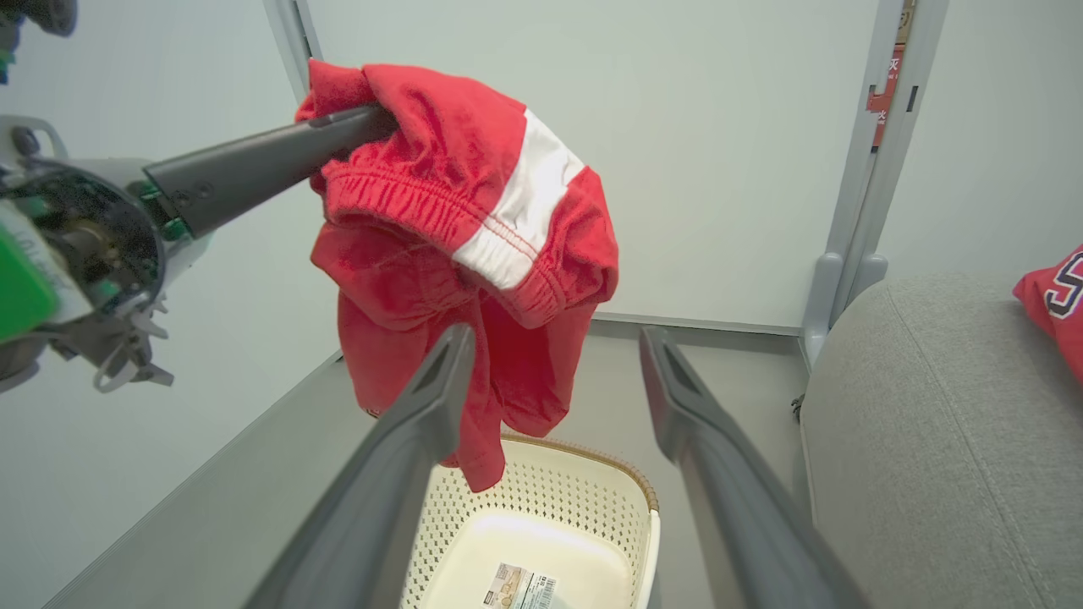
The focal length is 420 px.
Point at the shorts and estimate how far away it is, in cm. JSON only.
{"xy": [424, 178], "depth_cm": 14.3}
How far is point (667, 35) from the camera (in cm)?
63.0
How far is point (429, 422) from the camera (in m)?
0.08
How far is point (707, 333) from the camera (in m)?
0.94
